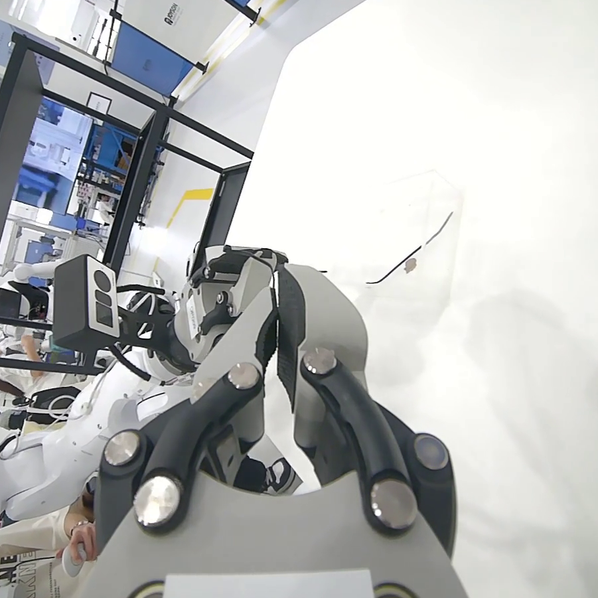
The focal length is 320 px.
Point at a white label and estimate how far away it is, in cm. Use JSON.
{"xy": [313, 595], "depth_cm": 4.6}
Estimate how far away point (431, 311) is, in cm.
26.5
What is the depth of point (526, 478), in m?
0.186
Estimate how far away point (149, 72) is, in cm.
388.2
